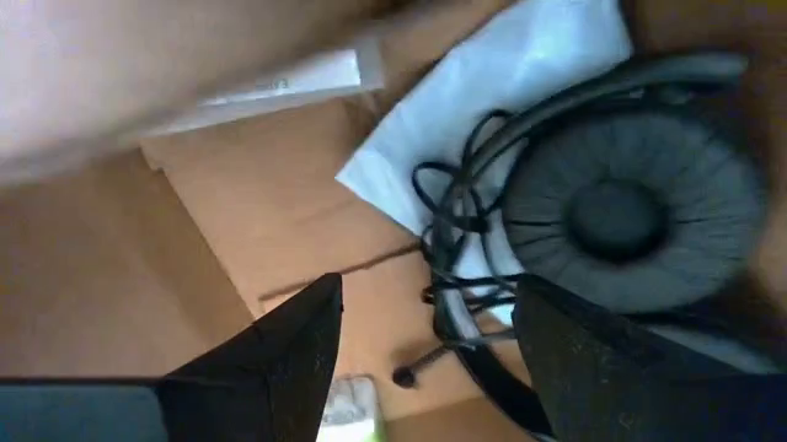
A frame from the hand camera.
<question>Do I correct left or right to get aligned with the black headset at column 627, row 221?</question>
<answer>right</answer>
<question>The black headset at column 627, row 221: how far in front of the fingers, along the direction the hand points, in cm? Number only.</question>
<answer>8.1</answer>
